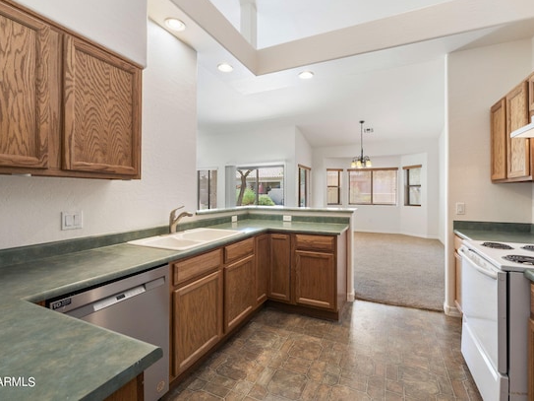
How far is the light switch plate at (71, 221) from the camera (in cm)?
163.4
